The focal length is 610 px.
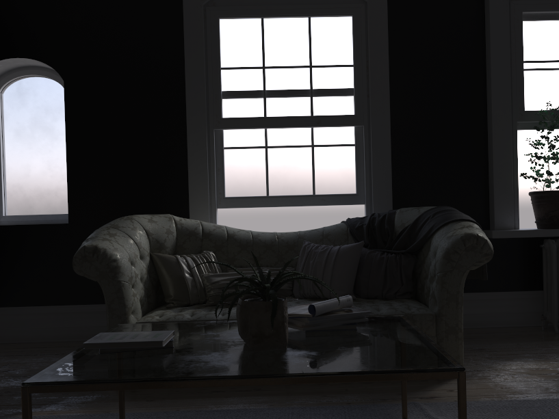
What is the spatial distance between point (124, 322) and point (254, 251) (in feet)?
4.33

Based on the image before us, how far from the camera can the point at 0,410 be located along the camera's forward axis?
141 inches

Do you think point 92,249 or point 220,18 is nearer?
point 92,249

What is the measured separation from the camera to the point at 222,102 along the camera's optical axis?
5580 mm

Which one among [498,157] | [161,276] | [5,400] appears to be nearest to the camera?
[5,400]

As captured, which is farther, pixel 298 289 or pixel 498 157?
pixel 498 157

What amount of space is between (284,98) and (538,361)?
307cm

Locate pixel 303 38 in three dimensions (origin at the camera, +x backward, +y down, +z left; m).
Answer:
(-5.57, -1.56, -0.22)

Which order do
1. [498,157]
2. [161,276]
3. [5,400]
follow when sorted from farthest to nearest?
[498,157] > [161,276] > [5,400]

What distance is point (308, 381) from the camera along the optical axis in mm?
1966

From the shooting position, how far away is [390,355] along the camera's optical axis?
2.17 m

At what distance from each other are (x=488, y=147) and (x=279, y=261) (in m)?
2.29

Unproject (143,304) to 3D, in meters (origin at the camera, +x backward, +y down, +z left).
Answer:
(-4.33, 0.68, 0.96)

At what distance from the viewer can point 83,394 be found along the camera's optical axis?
3858 millimetres

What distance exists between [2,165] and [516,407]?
508 cm

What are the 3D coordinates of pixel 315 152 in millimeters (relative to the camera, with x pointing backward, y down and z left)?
(-5613, -530, -337)

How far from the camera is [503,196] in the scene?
5.46 m

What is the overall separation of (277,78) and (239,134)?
623 millimetres

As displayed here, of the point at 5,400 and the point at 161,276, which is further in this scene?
the point at 161,276

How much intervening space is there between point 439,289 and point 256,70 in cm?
272

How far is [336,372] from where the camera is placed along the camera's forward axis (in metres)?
1.97

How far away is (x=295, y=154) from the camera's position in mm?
5616

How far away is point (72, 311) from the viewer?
18.5 ft
